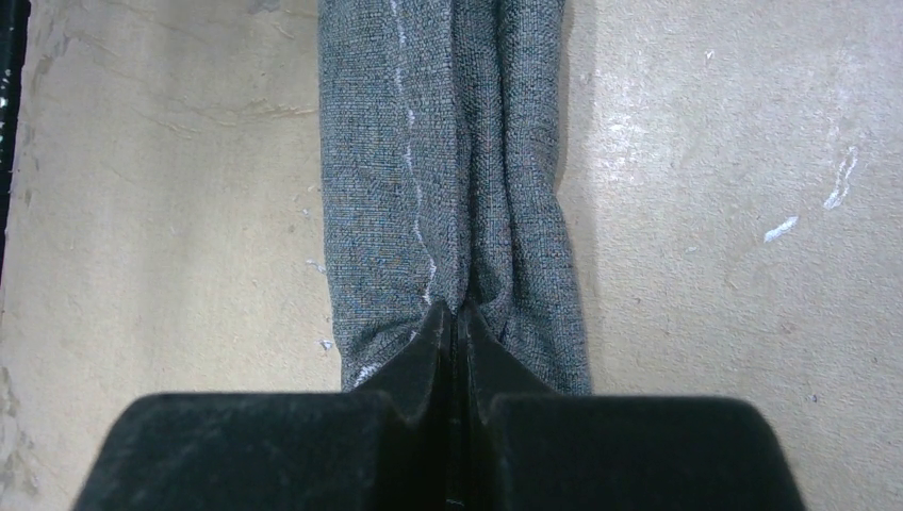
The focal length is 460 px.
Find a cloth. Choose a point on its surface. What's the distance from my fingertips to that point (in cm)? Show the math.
Where the fingertips would meet: at (455, 310), depth ≈ 15.0 cm
Cloth: at (446, 231), depth ≈ 14.1 cm
Ahead = object depth - fingertip depth = 14.1 - 15.0 = -0.9 cm
Right of the fingertips ≈ -0.2 cm
Down from the fingertips ≈ -2.5 cm
Total distance = sqrt(ahead^2 + right^2 + down^2) = sqrt((-0.9)^2 + (-0.2)^2 + (-2.5)^2) = 2.7 cm
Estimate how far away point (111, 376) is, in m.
0.227
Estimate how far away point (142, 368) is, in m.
0.219
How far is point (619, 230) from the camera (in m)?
0.141
